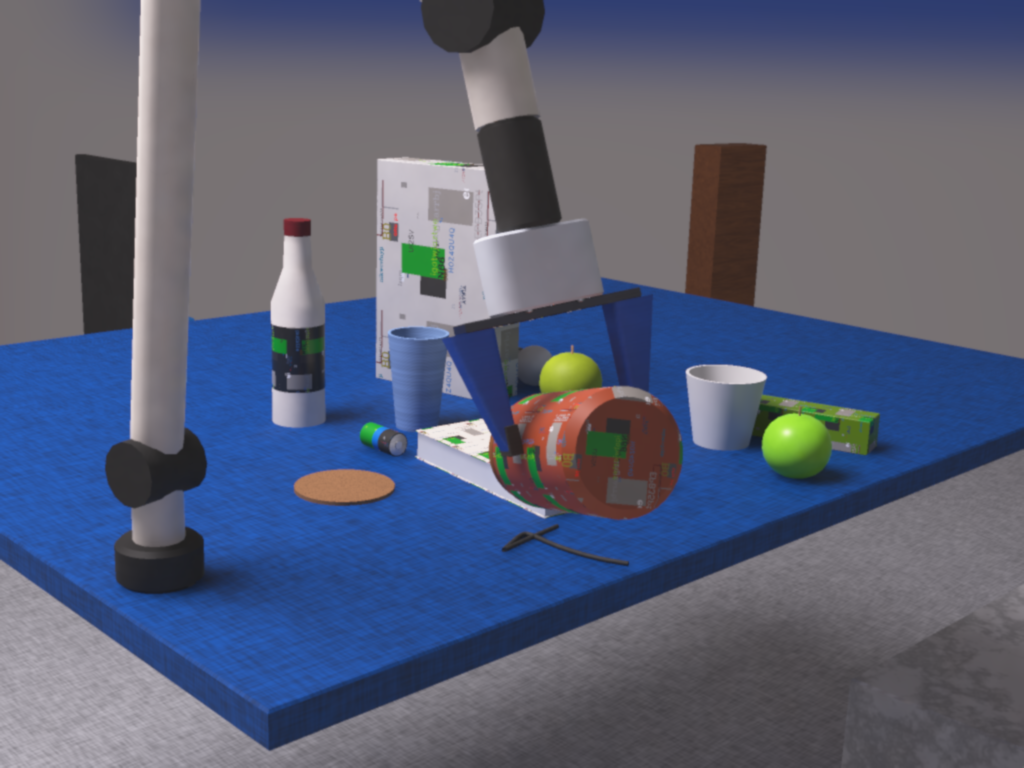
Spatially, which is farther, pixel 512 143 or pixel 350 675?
pixel 350 675

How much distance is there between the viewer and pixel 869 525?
385.9 cm

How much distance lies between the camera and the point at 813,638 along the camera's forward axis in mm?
3085

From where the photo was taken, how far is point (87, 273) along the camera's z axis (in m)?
4.689

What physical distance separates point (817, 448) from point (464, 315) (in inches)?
19.06

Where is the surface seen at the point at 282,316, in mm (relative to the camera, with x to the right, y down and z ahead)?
(-254, -75, 1427)

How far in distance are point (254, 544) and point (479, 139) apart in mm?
482

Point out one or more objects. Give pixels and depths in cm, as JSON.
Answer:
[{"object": "jar", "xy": [592, 452], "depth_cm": 71.5}, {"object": "battery", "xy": [383, 439], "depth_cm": 135.7}]

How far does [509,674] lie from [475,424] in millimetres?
1590

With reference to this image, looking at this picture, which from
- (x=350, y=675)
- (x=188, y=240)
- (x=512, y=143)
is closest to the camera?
(x=512, y=143)

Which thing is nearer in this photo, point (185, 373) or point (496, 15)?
point (496, 15)

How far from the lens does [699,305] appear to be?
2266 millimetres

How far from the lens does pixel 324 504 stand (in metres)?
1.211

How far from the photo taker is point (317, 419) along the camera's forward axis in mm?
1465

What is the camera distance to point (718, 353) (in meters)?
1.897

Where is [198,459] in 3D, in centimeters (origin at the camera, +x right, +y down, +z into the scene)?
(-24.6, 5.9, 101.0)

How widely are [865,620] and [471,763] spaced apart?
3.923 ft

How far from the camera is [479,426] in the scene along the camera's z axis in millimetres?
1376
